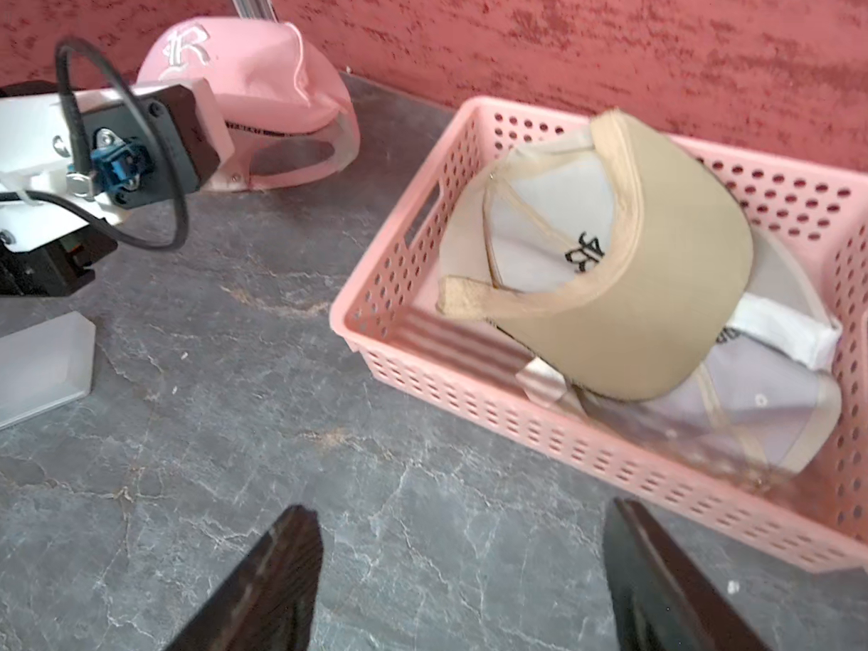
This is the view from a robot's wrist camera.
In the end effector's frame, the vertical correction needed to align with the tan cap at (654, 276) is 8 centimeters down.
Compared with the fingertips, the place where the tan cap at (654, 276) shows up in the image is higher.
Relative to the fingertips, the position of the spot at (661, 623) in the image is lower.
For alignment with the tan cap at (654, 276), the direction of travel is right.
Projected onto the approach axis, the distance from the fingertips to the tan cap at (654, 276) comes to 25 centimeters.
